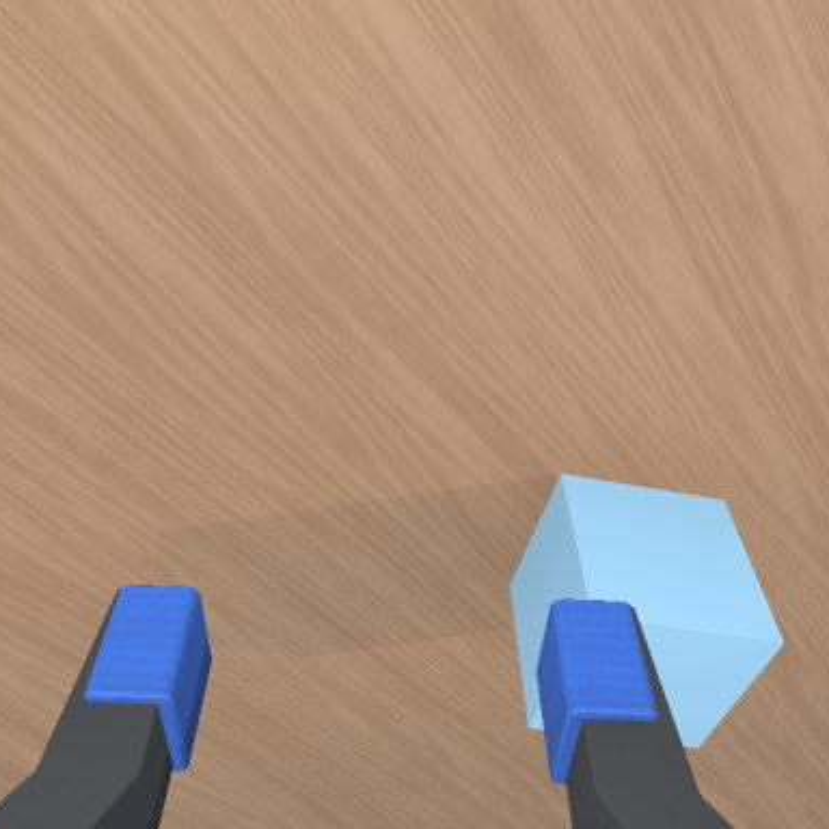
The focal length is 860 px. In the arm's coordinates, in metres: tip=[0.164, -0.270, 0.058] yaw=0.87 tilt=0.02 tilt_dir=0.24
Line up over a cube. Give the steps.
Cube: pixel (666, 581)
Where the gripper would land: (381, 313)
Offset right in the image ≈ 0.061 m
Offset up in the image ≈ -0.046 m
Image right, in the arm's axes = (cos(yaw), sin(yaw)) = (cos(0.87), sin(0.87)) = (0.645, 0.764)
Image up, in the arm's axes = (-sin(yaw), cos(yaw)) = (-0.764, 0.645)
Move = offset right * image right + offset up * image up = 0.061 * (0.645, 0.764) + (-0.046) * (-0.764, 0.645) = (0.074, 0.017) m
Target = tip + move = (0.164, -0.270) + (0.074, 0.017) = (0.238, -0.253) m
Length of the move = sqrt(0.074^2 + 0.017^2) = 0.076 m
Lined up before moving (within 0.02 m)? 0.076 >= 0.02, so no
